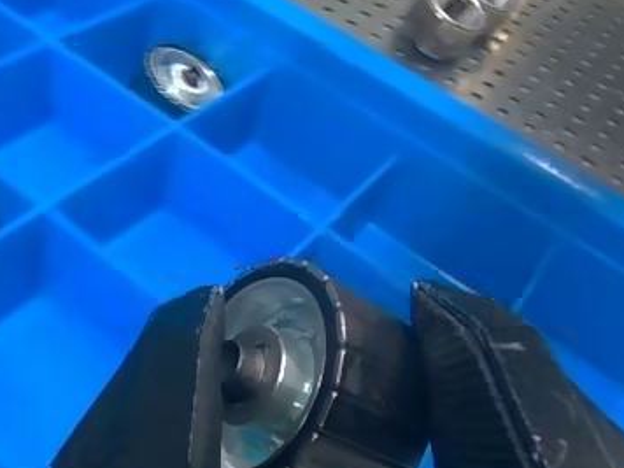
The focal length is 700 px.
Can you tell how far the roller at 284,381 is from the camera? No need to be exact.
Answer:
Maybe 3 inches.
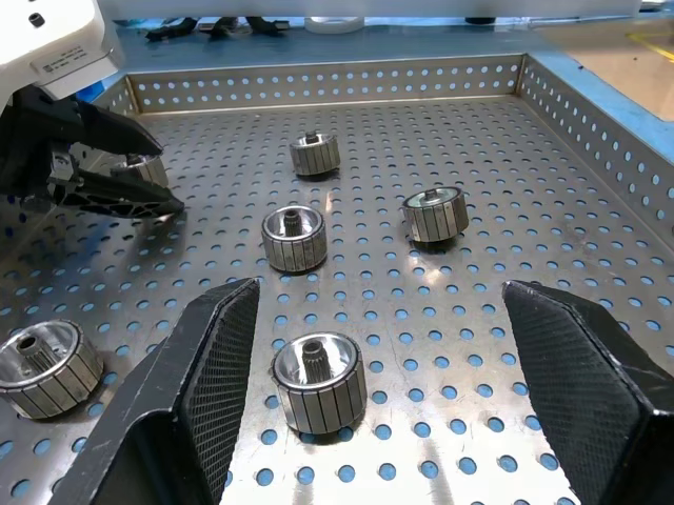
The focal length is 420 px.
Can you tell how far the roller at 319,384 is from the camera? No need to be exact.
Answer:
Maybe 6 inches.
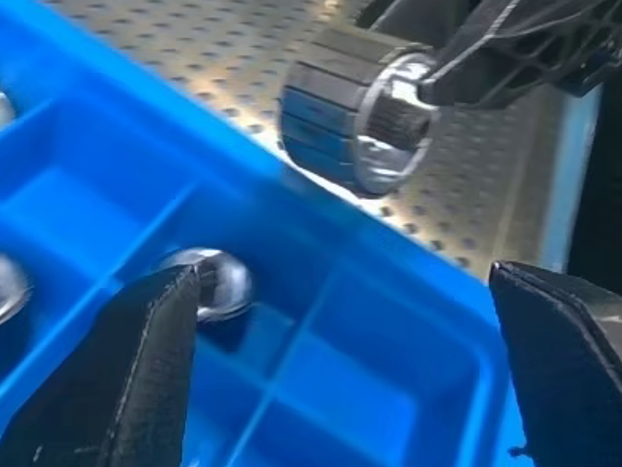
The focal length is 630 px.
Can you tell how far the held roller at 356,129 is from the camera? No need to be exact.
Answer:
Maybe 6 inches.
